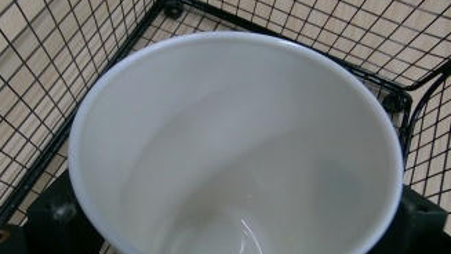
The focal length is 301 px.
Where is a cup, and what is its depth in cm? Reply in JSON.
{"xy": [236, 170], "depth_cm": 10.9}
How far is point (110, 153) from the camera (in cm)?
7.5
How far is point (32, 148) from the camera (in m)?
0.19
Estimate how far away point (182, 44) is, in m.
0.07
